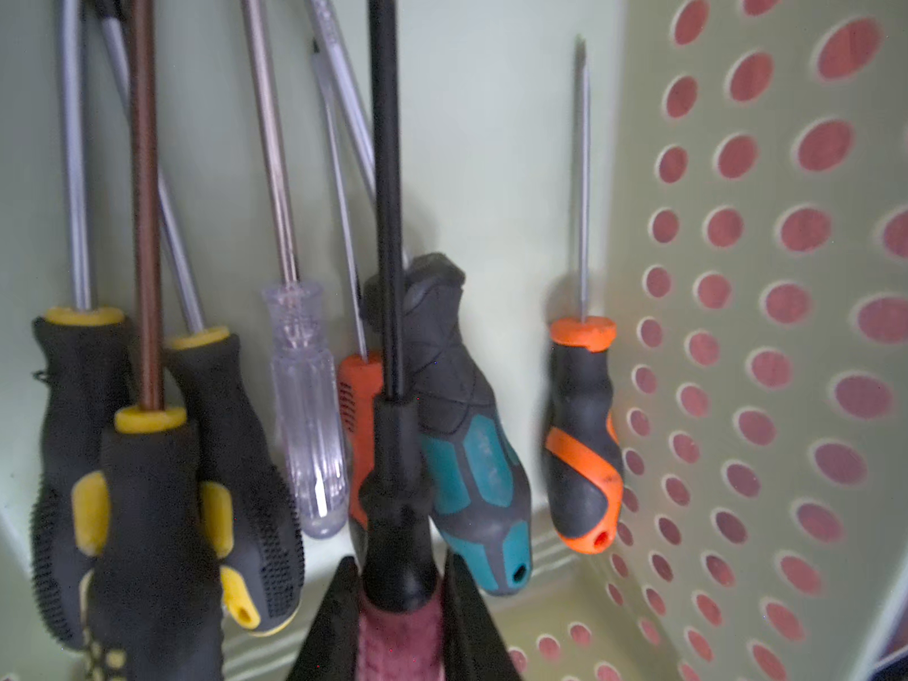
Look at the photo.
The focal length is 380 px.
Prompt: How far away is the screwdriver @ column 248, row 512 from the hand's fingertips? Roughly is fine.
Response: 0.04 metres

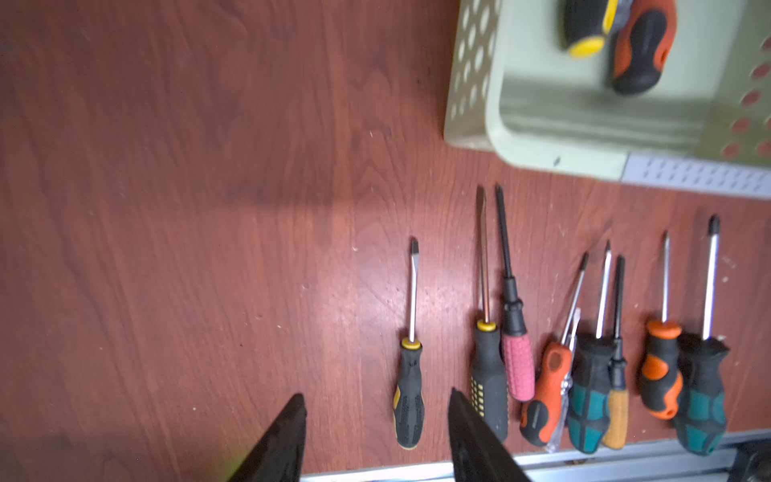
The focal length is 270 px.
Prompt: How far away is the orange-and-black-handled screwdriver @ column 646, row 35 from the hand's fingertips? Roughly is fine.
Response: 0.24 metres

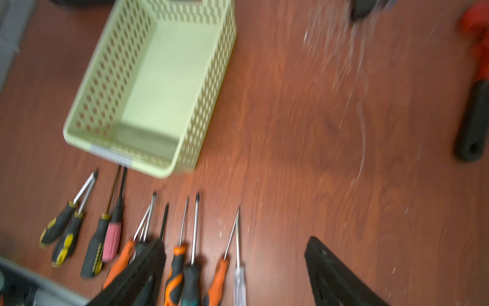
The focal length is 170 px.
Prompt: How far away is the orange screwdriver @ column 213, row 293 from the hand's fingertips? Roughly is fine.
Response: 0.22 metres

